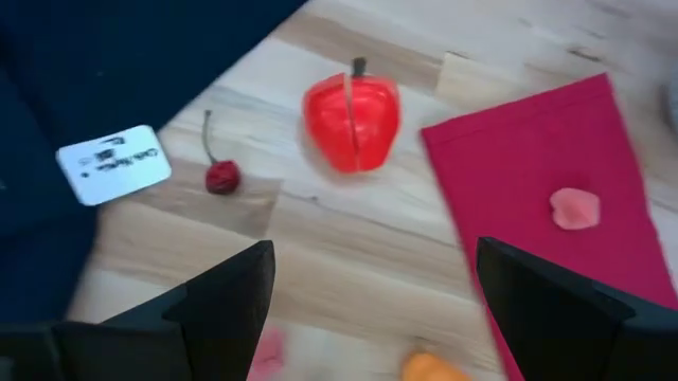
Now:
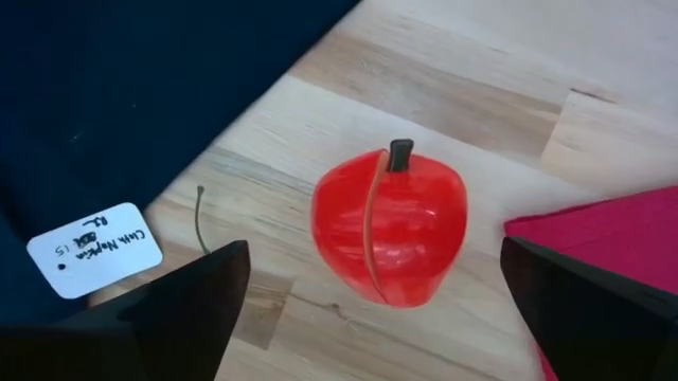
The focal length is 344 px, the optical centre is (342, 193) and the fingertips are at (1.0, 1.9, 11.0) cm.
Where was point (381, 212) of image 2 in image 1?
[353, 100]
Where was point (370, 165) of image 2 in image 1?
[340, 79]
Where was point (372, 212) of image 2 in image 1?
[348, 100]
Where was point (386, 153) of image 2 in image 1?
[347, 72]
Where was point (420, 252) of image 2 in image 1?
[378, 126]
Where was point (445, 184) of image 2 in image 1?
[387, 87]
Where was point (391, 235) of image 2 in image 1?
[360, 115]
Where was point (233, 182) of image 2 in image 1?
[231, 111]
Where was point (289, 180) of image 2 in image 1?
[275, 108]
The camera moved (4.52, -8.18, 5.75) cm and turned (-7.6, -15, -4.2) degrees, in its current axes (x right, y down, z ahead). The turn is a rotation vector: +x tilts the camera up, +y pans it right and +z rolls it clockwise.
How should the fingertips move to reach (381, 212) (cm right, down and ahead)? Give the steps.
Same point in image 1: (353, 100)
Lens distortion: small
Without the rotation = (353, 100) rotated by (7.6, 15, 4.2) degrees = (458, 47)
Shift in y = 47 - 212 = -165 px
Pixels from centre = 47 - 193 = -146 px
Depth = (focal length * move down - pixels from centre * move ahead) / shift = (344 * (-8.18) - (-146) * 5.75) / (-165) = (-2813.92 - (-839.5)) / (-165) = -1974.42 / (-165) = 12.0 cm
Right of the camera = (x - centre x) * depth / focal length = (381 - 342) * 12.0 / 344 = 1.4 cm
Down from the camera = (y - centre y) * depth / focal length = (212 - 193) * 12.0 / 344 = 0.7 cm
Offset = (right, down, depth) - fingertips = (1.4, 0.7, 12.0) - (1.0, 1.9, 11.0) = (0.4, -1.2, 1.0) cm
If I closed now, would that point be between the fingertips? maybe
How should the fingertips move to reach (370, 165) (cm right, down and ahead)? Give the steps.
Same point in image 1: (340, 79)
Lens distortion: small
Without the rotation = (340, 79) rotated by (7.6, 15, 4.2) degrees = (446, 24)
Shift in y = 24 - 165 = -141 px
Pixels from centre = 24 - 193 = -169 px
Depth = (focal length * move down - pixels from centre * move ahead) / shift = (344 * (-8.18) - (-169) * 5.75) / (-141) = (-2813.92 - (-971.75)) / (-141) = -1842.17 / (-141) = 13.1 cm
Right of the camera = (x - centre x) * depth / focal length = (370 - 342) * 13.1 / 344 = 1.1 cm
Down from the camera = (y - centre y) * depth / focal length = (165 - 193) * 13.1 / 344 = -1.1 cm
Offset = (right, down, depth) - fingertips = (1.1, -1.1, 13.1) - (1.0, 1.9, 11.0) = (0.1, -3.0, 2.1) cm
If I closed now, would that point be between the fingertips? no
